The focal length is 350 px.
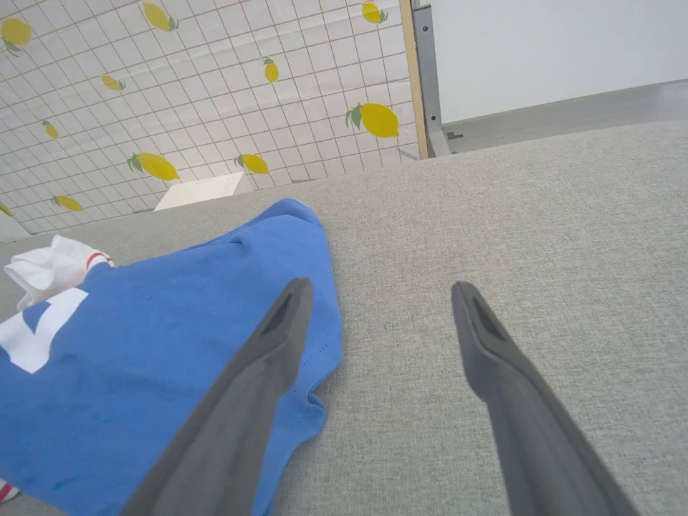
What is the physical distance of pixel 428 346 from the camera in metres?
0.20

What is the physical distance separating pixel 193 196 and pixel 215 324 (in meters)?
0.79

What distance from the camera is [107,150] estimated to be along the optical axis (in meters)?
0.93

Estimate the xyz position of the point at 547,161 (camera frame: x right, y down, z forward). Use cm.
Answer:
(18.6, -8.8, 30.6)

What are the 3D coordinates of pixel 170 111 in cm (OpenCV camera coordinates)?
(-40.0, -34.2, 84.1)

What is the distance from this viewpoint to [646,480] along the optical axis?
0.449 ft

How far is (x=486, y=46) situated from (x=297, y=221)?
0.85m

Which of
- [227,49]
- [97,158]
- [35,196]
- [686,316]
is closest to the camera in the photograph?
[686,316]

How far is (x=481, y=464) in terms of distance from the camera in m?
0.16

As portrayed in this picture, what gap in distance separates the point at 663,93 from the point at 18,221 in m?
1.93

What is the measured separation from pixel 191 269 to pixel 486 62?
0.93 meters

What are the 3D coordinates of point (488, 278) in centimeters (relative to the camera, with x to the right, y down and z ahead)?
(9.6, 1.3, 22.6)

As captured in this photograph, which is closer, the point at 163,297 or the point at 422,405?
the point at 422,405

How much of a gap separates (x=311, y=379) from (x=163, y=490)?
137mm

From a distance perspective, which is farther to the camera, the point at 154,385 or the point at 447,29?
the point at 447,29

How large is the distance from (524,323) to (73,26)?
0.98m

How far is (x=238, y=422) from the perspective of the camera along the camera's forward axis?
6.6cm

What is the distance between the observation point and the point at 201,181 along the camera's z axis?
0.97 meters

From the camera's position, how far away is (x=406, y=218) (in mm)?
292

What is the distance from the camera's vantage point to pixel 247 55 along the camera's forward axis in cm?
74.2

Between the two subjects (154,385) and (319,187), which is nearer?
(154,385)

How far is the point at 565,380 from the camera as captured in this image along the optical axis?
0.565ft

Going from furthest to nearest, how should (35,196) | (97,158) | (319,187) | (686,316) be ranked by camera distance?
(35,196) → (97,158) → (319,187) → (686,316)
